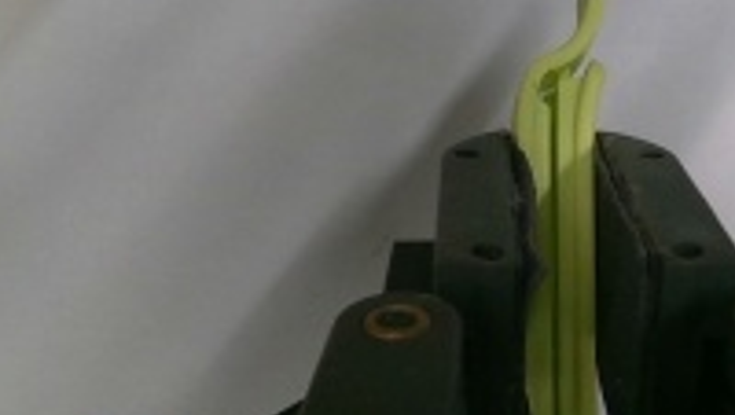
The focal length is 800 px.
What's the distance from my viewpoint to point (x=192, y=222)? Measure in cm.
14.0 centimetres.
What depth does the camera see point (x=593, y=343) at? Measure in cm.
9.6 centimetres.
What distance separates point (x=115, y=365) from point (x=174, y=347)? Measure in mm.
10 millimetres.
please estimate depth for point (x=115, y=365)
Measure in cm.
14.0 centimetres.
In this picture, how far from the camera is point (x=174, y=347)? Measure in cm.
13.9 centimetres.
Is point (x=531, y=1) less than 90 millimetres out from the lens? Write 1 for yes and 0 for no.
0
